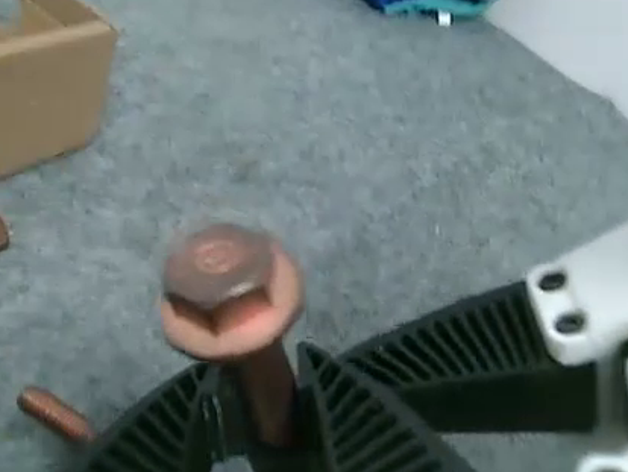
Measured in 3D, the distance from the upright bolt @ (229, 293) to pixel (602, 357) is 66 mm.
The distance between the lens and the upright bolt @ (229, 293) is 103 mm.
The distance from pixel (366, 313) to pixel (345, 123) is 161 mm.
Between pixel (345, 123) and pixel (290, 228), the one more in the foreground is pixel (290, 228).
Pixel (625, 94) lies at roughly 643 mm from the camera.
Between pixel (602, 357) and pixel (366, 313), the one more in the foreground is pixel (602, 357).
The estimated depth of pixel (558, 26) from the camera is 666 mm.
